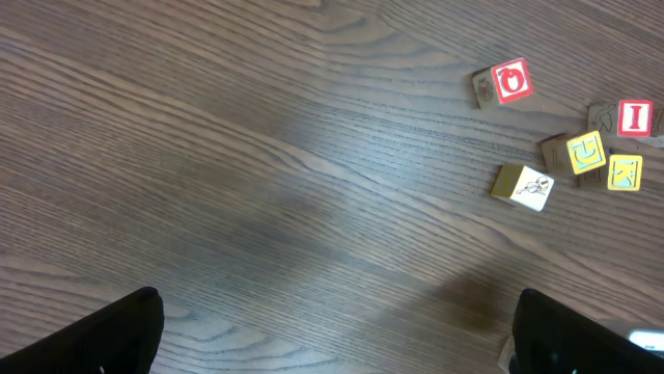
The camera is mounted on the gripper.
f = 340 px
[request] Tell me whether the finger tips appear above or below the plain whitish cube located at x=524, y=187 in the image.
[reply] below
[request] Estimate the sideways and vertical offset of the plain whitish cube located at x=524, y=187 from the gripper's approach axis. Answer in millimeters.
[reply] right: 156, down: 47
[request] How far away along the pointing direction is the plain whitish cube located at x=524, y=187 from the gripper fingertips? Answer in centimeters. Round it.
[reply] 17
